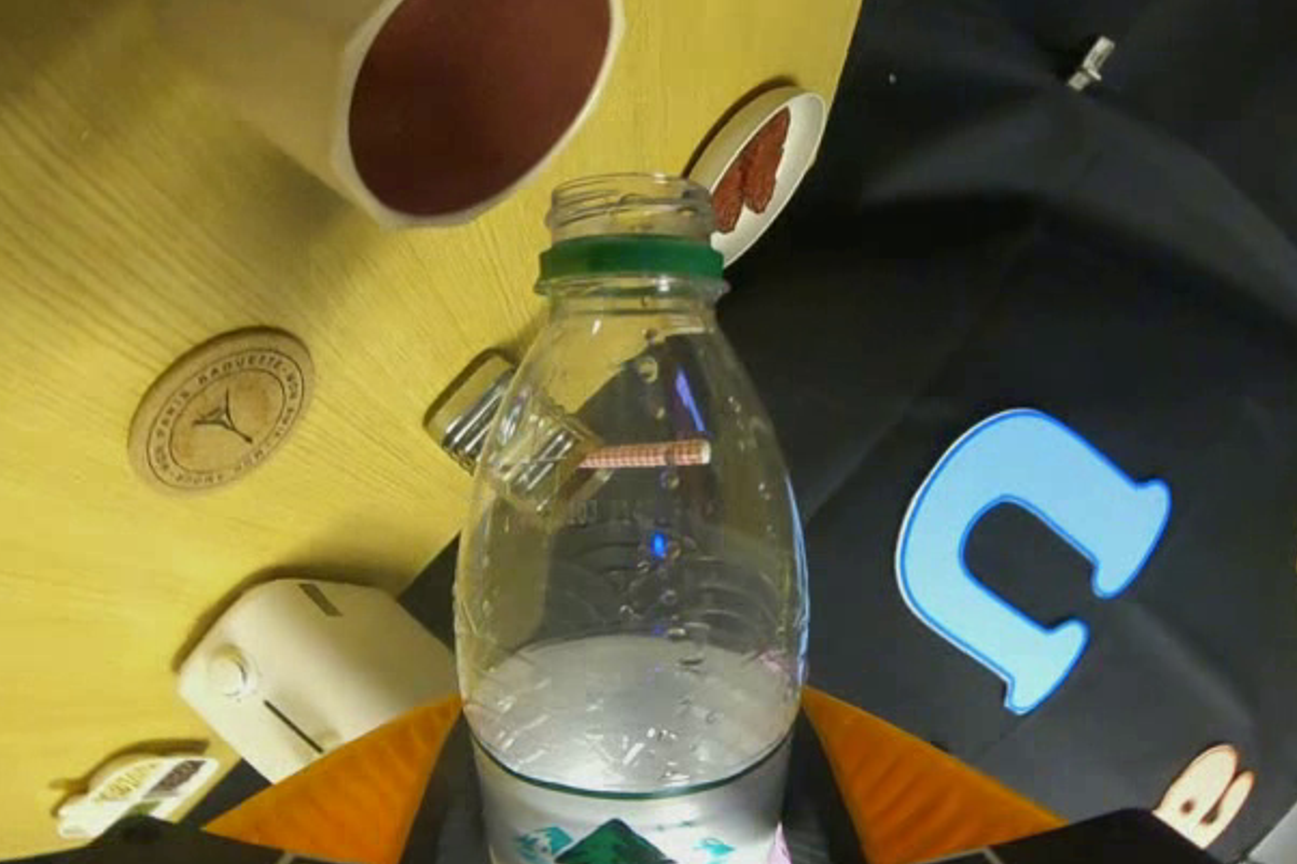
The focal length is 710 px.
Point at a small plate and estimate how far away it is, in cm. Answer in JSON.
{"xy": [787, 106], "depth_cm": 51.6}
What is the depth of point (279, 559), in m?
0.382
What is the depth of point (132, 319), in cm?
21.3
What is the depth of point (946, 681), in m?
0.600
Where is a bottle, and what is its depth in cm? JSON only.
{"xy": [634, 608], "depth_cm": 10.0}
